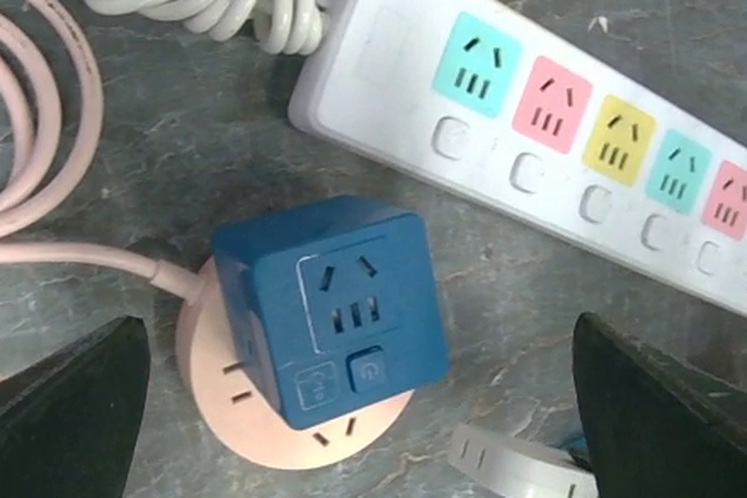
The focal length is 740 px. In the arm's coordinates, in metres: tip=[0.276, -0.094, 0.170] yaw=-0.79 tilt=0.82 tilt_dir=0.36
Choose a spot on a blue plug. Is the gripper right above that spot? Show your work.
Blue plug: at (322, 264)
Going straight down, the gripper lands at: (249, 264)
Offset right in the image ≈ 0.021 m
Offset up in the image ≈ -0.001 m
Image right, in the arm's axes = (cos(yaw), sin(yaw)) = (cos(-0.79), sin(-0.79)) = (0.704, -0.710)
Image up, in the arm's axes = (-sin(yaw), cos(yaw)) = (0.710, 0.704)
Move = offset right * image right + offset up * image up = 0.021 * (0.704, -0.710) + (-0.001) * (0.710, 0.704) = (0.014, -0.016) m
Target = tip + move = (0.276, -0.094) + (0.014, -0.016) = (0.290, -0.110) m
Length of the move = sqrt(0.014^2 + (-0.016)^2) = 0.021 m
Lined up (within 0.02 m)? 0.021 >= 0.02, so no
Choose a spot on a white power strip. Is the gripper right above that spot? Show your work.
White power strip: at (443, 85)
Going straight down, the gripper lands at: (249, 264)
Offset right in the image ≈ 0.093 m
Offset up in the image ≈ 0.057 m
Image right, in the arm's axes = (cos(yaw), sin(yaw)) = (cos(-0.79), sin(-0.79)) = (0.704, -0.710)
Image up, in the arm's axes = (-sin(yaw), cos(yaw)) = (0.710, 0.704)
Move = offset right * image right + offset up * image up = 0.093 * (0.704, -0.710) + 0.057 * (0.710, 0.704) = (0.106, -0.026) m
Target = tip + move = (0.276, -0.094) + (0.106, -0.026) = (0.382, -0.120) m
Length of the move = sqrt(0.106^2 + (-0.026)^2) = 0.109 m
Lined up (within 0.02 m)? 0.109 >= 0.02, so no
